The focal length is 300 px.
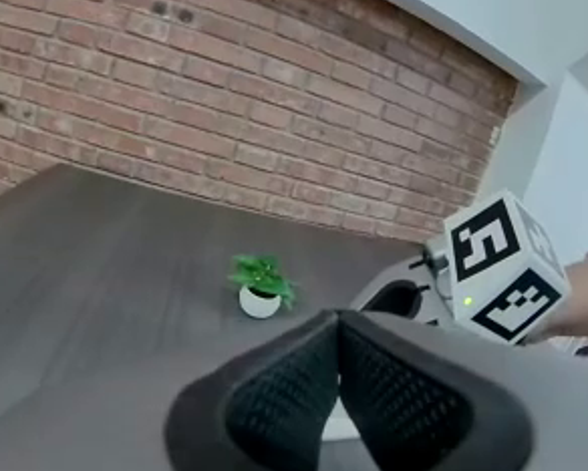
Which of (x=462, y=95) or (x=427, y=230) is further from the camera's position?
(x=427, y=230)

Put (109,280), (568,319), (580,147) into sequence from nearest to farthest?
(568,319)
(109,280)
(580,147)

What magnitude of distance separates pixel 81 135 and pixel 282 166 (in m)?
0.55

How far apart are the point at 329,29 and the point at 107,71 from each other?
1.924 feet

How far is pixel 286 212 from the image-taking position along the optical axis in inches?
34.83

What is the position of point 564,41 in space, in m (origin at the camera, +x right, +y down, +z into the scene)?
(0.851, -0.564, 0.599)

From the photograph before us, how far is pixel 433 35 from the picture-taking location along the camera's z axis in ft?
2.30

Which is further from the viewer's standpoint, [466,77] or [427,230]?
[427,230]

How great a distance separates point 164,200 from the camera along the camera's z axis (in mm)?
744

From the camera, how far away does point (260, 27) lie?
0.64m

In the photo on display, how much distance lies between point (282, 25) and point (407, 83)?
397 millimetres

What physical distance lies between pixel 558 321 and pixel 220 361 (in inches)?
14.47

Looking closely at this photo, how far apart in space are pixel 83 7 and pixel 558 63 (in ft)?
4.55

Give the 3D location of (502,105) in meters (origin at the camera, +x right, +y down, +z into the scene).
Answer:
(0.726, -0.423, 0.841)

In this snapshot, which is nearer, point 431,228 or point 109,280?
point 109,280

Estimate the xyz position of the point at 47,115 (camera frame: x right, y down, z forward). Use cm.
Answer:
(-66.6, -27.6, 66.1)

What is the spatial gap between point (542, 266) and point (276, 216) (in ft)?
2.48

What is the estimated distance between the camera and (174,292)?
47.4 centimetres

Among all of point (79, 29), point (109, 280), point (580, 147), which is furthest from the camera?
point (580, 147)

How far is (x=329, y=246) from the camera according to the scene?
80.3cm

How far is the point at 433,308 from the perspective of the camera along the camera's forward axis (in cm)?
23.2

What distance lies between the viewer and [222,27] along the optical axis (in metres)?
0.63

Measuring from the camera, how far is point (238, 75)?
69.2 centimetres
